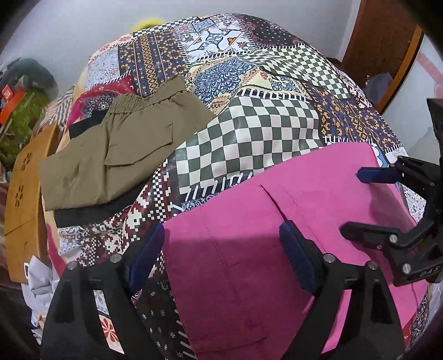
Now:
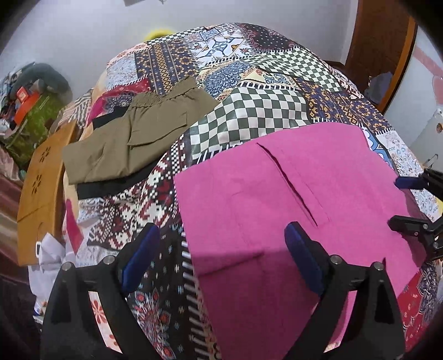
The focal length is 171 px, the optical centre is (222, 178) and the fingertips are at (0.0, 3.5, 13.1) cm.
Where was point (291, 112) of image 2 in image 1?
[302, 131]
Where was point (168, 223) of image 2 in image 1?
[156, 276]
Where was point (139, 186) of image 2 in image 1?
[119, 218]
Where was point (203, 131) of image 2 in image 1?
[193, 155]
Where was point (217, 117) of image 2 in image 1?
[211, 138]
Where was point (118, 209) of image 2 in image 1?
[100, 239]
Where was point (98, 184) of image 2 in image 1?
[75, 210]
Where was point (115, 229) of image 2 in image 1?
[99, 261]
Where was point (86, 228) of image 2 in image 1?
[69, 259]
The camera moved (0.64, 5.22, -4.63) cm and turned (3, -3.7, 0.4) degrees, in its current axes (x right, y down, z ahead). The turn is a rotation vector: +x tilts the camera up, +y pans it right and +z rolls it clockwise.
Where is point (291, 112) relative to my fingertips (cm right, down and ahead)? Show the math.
Match in image 1: (302, 131)
Lens distortion: too large to triangulate
Estimated depth ~ 23.7 cm
Right of the camera ~ 10.8 cm
Down from the camera ~ -10.3 cm
From the fingertips = (right, down, depth) - fingertips = (10.8, -10.3, 23.7) - (0.0, 3.5, 13.1) = (10.8, -13.8, 10.6) cm
If I closed now, would that point be between the fingertips? no
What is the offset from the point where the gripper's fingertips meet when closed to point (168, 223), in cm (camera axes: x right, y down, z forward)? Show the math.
Match in image 1: (156, 276)
Lens distortion: too large to triangulate
Estimated depth ~ 17.9 cm
Right of the camera ~ -6.0 cm
Down from the camera ~ 5.0 cm
From the fingertips = (right, down, depth) - fingertips = (-6.0, 5.0, 17.9) - (0.0, 3.5, 13.1) = (-6.0, 1.5, 4.8) cm
If I closed now, would that point be between the fingertips? no
